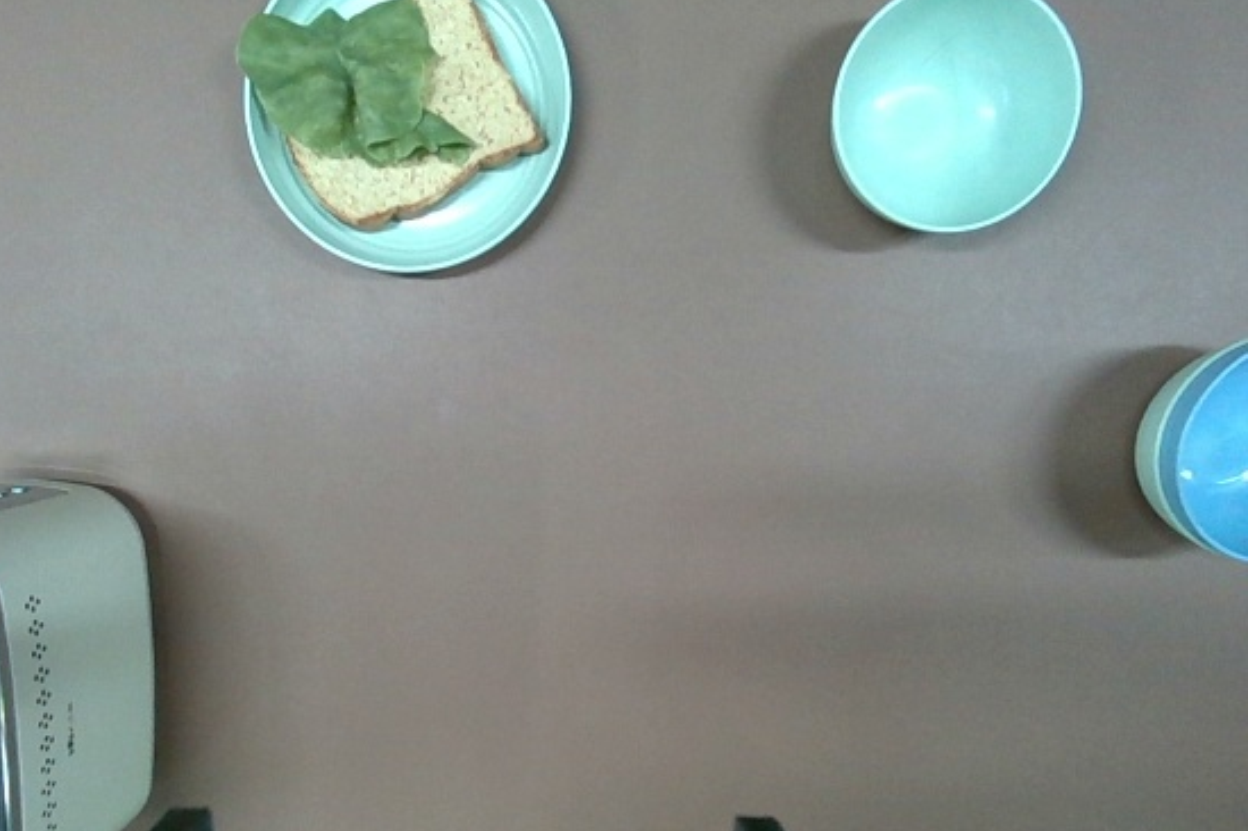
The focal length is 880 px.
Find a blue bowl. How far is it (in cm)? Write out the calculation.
Location: (1215, 439)
Endpoints: (1191, 364), (1191, 541)
Size in pixels = 541 - 364 = 177 px
Physical size ≈ 10.5 cm
Depth = focal length · physical size / size in pixels = 880 · 10.5 / 177 = 52.2 cm
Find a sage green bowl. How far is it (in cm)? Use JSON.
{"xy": [1151, 452], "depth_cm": 52.1}
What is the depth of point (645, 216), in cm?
55.0
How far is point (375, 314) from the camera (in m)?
0.57
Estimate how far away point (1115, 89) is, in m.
0.52
